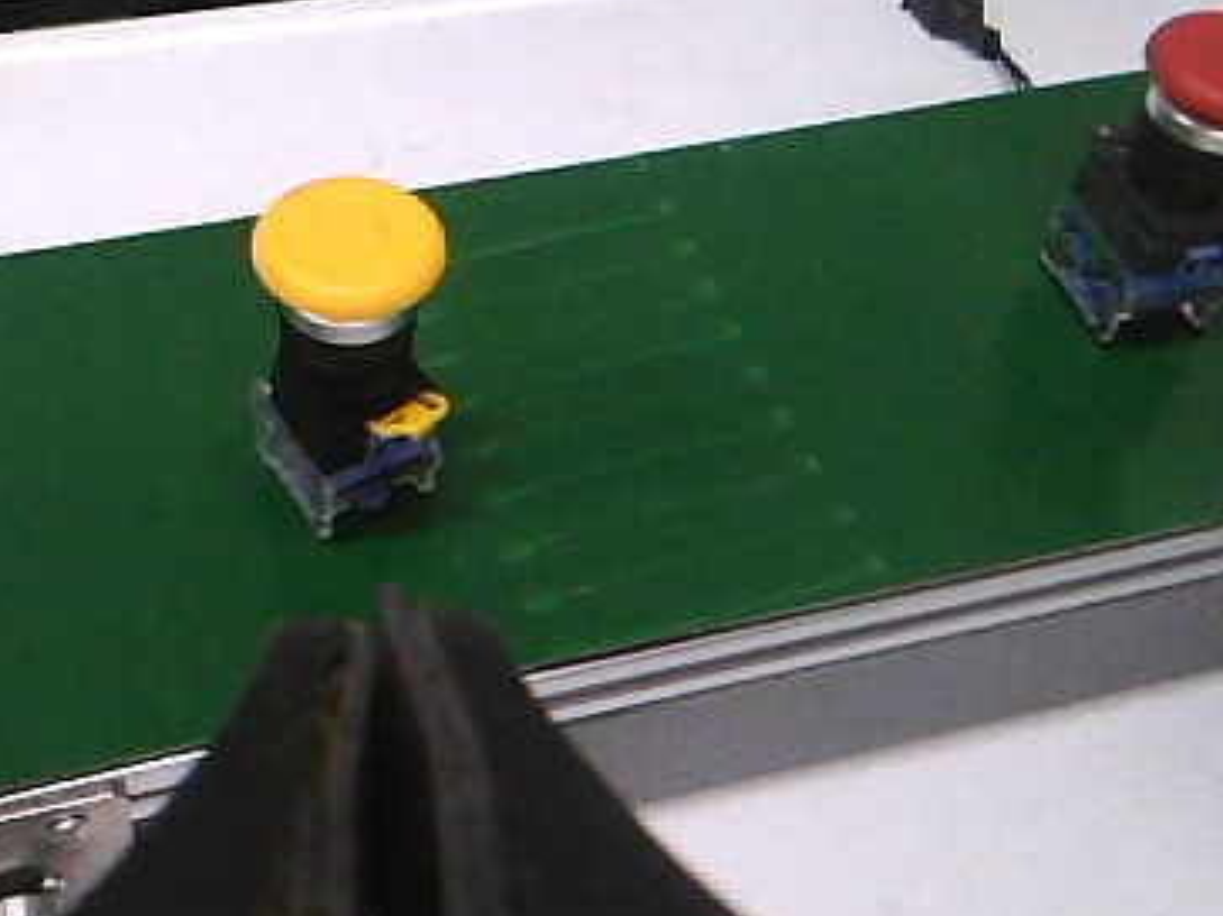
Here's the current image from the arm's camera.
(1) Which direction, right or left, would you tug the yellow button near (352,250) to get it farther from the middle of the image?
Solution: left
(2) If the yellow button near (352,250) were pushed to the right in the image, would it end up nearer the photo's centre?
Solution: yes
